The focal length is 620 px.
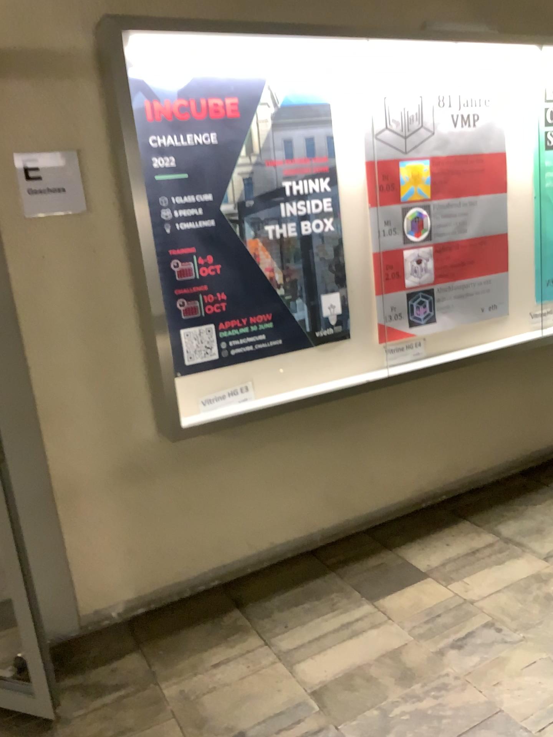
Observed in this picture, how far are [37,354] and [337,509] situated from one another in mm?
1552

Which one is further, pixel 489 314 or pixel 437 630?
pixel 489 314

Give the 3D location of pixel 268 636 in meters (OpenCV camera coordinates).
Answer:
(-0.03, 1.03, 2.31)

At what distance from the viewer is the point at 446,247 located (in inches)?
117

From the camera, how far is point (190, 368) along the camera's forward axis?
2475 mm

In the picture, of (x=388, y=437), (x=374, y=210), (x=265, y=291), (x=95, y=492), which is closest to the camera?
(x=95, y=492)

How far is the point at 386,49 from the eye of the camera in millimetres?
2506

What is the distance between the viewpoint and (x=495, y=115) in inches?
118

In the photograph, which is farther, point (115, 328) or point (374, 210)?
point (374, 210)

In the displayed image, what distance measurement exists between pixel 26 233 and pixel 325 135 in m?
1.26

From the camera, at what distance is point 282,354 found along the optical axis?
2650 millimetres

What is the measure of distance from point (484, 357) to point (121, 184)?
2.04 m

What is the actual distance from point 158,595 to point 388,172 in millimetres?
2087

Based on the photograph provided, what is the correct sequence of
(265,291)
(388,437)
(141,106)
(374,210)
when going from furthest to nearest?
(388,437)
(374,210)
(265,291)
(141,106)

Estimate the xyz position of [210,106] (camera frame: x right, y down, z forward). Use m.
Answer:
(-0.24, -0.96, 2.33)

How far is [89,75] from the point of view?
2168 millimetres

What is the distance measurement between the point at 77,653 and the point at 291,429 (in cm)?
122

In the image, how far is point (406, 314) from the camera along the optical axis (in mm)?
2918

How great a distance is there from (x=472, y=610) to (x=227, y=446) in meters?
1.15

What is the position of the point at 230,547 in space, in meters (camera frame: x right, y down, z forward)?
(-0.20, 0.82, 2.73)

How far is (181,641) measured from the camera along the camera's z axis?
2328 millimetres

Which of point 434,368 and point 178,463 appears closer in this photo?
point 178,463

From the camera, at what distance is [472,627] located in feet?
7.37
